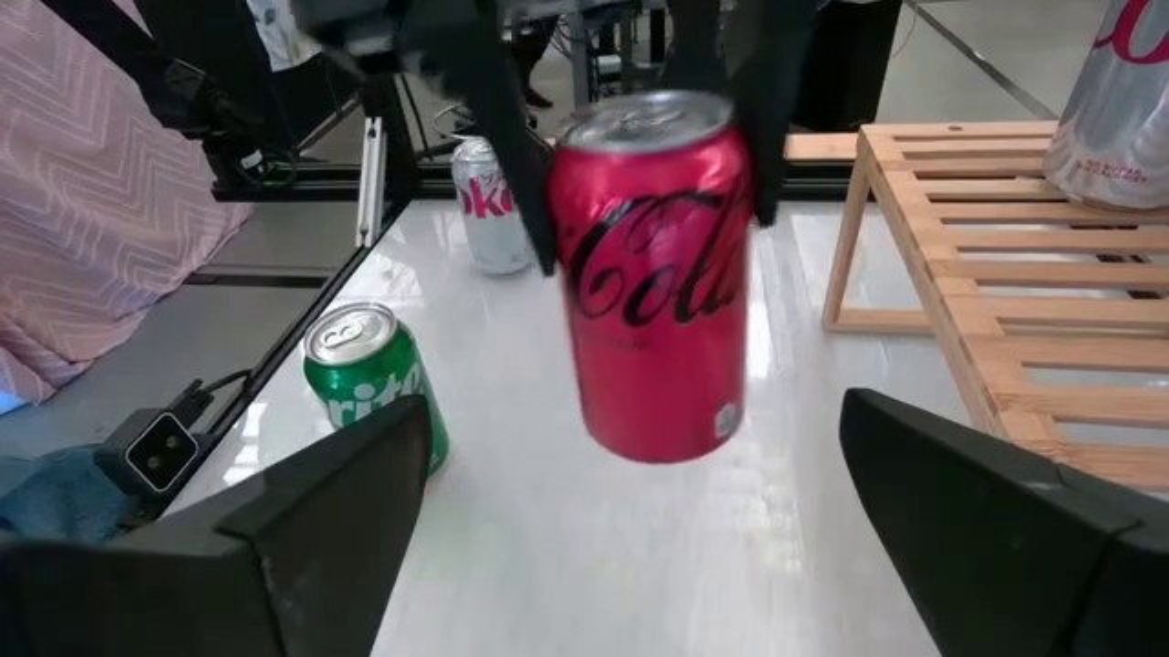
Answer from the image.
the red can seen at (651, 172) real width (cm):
5.5
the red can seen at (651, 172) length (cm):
12.0
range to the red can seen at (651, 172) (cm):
15.6
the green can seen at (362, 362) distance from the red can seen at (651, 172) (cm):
23.5
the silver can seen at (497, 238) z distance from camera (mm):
574
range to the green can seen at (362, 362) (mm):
333
